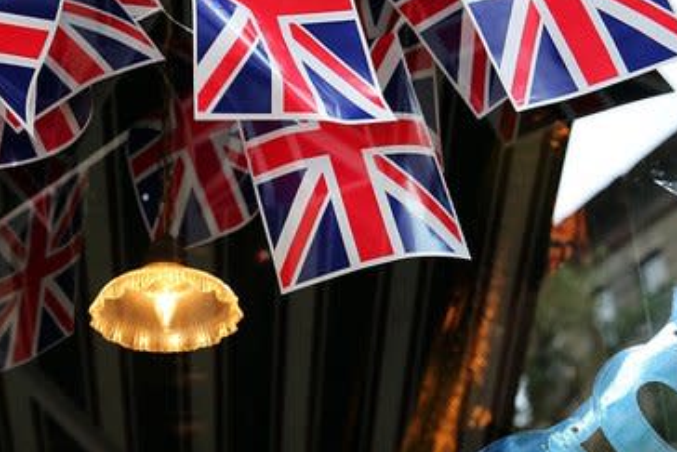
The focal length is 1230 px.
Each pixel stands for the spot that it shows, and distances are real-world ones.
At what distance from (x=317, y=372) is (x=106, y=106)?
195cm

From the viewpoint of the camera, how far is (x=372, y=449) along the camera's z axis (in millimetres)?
5576

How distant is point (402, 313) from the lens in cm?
489

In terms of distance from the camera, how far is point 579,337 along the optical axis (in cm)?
476

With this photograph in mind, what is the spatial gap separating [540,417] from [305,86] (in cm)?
353

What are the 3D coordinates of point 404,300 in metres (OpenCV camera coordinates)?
(0.25, 0.29, 4.82)

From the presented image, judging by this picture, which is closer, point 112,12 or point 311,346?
point 112,12

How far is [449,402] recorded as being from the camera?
17.2 feet

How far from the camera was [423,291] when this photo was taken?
476 cm

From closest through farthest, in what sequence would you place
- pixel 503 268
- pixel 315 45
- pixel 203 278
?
pixel 315 45, pixel 203 278, pixel 503 268

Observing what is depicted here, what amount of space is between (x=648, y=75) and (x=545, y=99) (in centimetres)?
93

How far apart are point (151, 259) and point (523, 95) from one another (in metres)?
1.50

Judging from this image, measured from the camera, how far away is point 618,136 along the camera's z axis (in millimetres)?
3183

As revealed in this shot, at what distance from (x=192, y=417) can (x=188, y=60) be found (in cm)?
242

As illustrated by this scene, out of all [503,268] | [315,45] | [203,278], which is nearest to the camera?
[315,45]

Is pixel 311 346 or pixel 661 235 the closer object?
pixel 661 235

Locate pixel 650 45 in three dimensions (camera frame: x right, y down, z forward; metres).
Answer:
(0.52, -0.30, 2.13)

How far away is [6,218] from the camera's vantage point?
400cm

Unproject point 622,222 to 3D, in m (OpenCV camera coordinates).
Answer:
(0.79, -0.01, 3.55)

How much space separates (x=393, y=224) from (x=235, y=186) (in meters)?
1.02

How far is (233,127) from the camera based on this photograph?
3.29 m

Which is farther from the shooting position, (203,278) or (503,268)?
(503,268)

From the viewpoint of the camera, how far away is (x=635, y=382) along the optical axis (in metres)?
2.00
